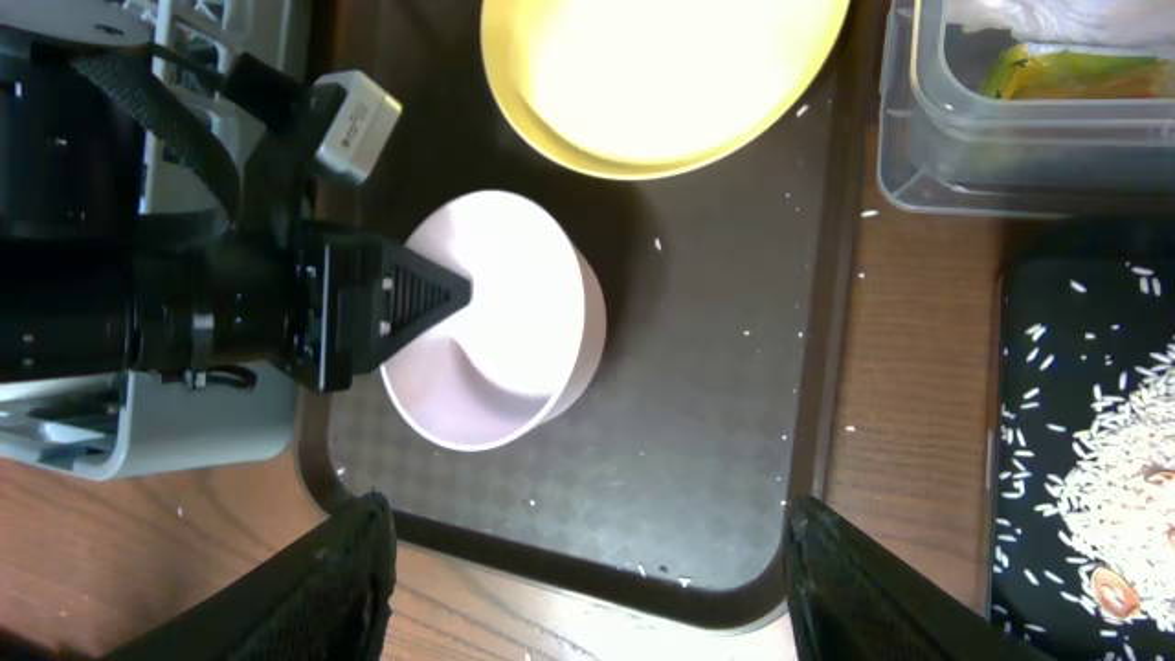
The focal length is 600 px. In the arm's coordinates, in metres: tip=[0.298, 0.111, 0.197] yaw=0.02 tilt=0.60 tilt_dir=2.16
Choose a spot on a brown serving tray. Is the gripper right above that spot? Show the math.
Brown serving tray: at (737, 458)
Spot straight below the gripper: (734, 428)
Offset right in the image ≈ 0.001 m
Offset up in the image ≈ -0.015 m
Image right, in the arm's axes = (cos(yaw), sin(yaw)) = (cos(0.02), sin(0.02)) = (1.000, 0.020)
Image up, in the arm's axes = (-sin(yaw), cos(yaw)) = (-0.020, 1.000)
Move = offset right × image right + offset up × image up = 0.001 × (1.000, 0.020) + (-0.015) × (-0.020, 1.000) = (0.001, -0.015) m
Goal = tip + move = (0.298, 0.111) + (0.001, -0.015) = (0.299, 0.096) m
Length of the move = √(0.001² + (-0.015)²) = 0.015 m
Lined up (within 0.02 m)? 0.015 < 0.02, so yes
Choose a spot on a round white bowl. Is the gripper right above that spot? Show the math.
Round white bowl: at (505, 331)
Spot straight below the gripper: (734, 428)
Offset right in the image ≈ -0.121 m
Offset up in the image ≈ 0.048 m
Image right, in the arm's axes = (cos(yaw), sin(yaw)) = (cos(0.02), sin(0.02)) = (1.000, 0.020)
Image up, in the arm's axes = (-sin(yaw), cos(yaw)) = (-0.020, 1.000)
Move = offset right × image right + offset up × image up = -0.121 × (1.000, 0.020) + 0.048 × (-0.020, 1.000) = (-0.122, 0.046) m
Goal = tip + move = (0.298, 0.111) + (-0.122, 0.046) = (0.176, 0.157) m
Length of the move = √((-0.122)² + 0.046²) = 0.130 m
Lined up (within 0.02 m)? 0.130 ≥ 0.02, so no
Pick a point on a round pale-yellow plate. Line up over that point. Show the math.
Round pale-yellow plate: at (641, 74)
Spot straight below the gripper: (734, 428)
Offset right in the image ≈ -0.043 m
Offset up in the image ≈ 0.179 m
Image right, in the arm's axes = (cos(yaw), sin(yaw)) = (cos(0.02), sin(0.02)) = (1.000, 0.020)
Image up, in the arm's axes = (-sin(yaw), cos(yaw)) = (-0.020, 1.000)
Move = offset right × image right + offset up × image up = -0.043 × (1.000, 0.020) + 0.179 × (-0.020, 1.000) = (-0.047, 0.178) m
Goal = tip + move = (0.298, 0.111) + (-0.047, 0.178) = (0.251, 0.289) m
Length of the move = √((-0.047)² + 0.178²) = 0.184 m
Already lined up (within 0.02 m)? 0.184 ≥ 0.02, so no
